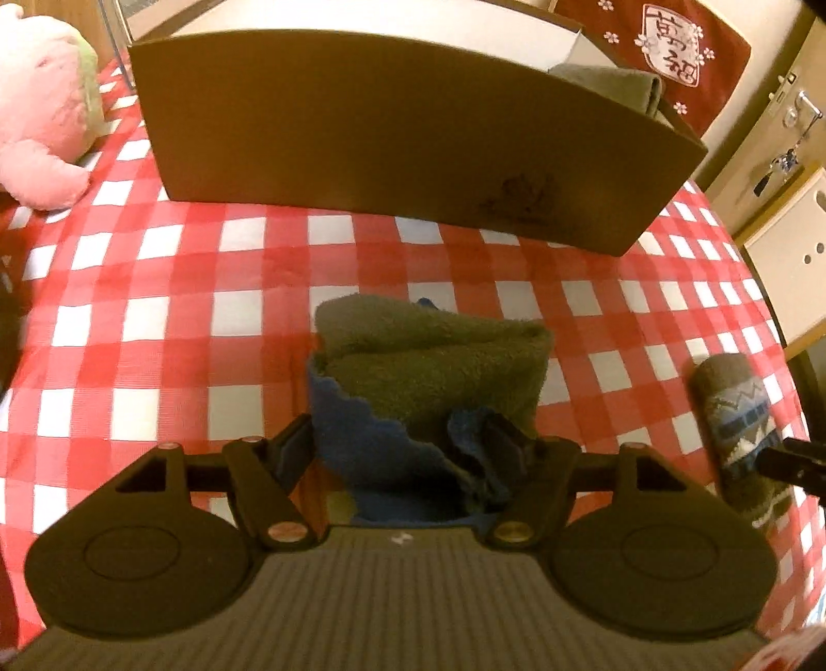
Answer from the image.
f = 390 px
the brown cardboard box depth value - 18.0 cm
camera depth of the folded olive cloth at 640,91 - 20.4 cm
